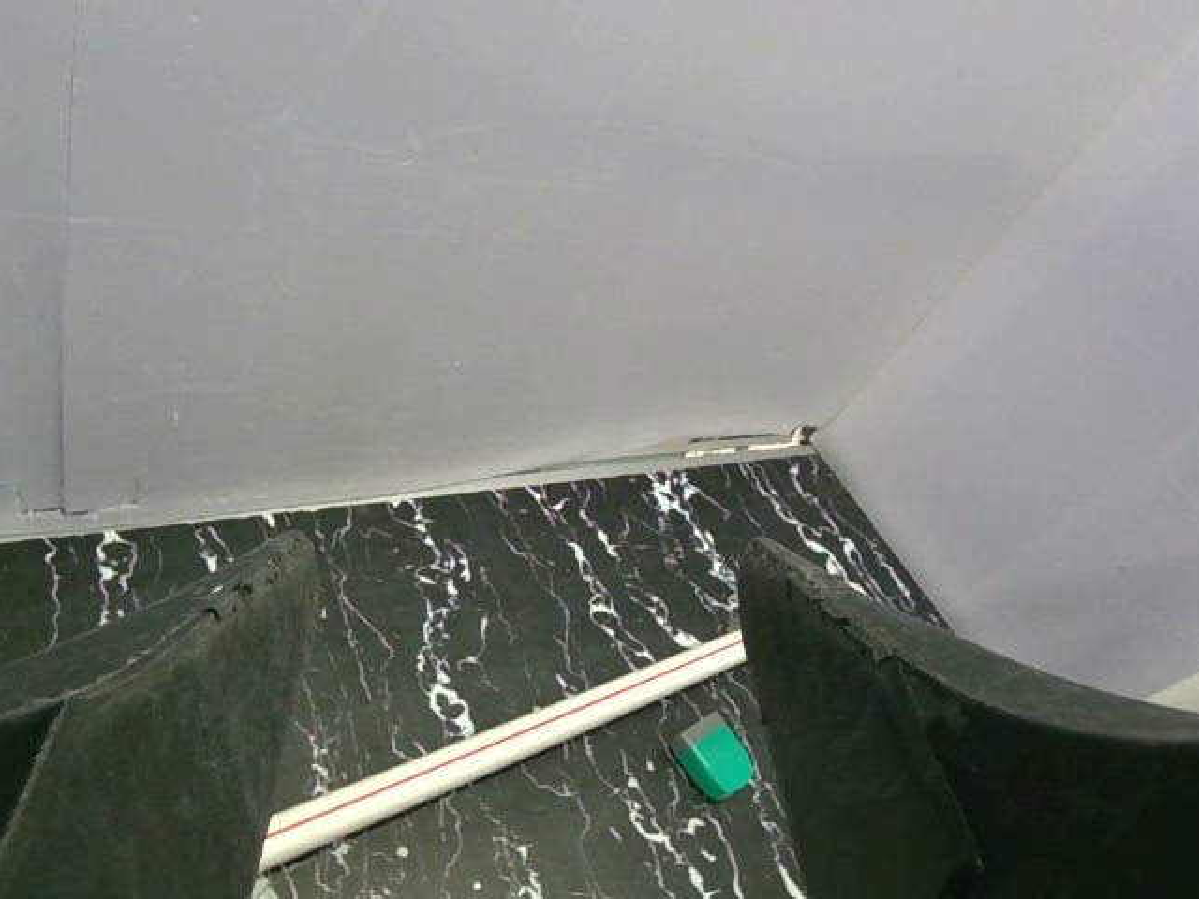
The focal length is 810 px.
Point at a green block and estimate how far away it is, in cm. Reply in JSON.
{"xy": [709, 750], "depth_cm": 57.2}
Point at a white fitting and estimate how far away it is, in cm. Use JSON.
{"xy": [362, 804], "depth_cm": 46.0}
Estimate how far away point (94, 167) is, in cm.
37.3
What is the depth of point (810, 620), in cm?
10.9
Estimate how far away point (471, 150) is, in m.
0.46
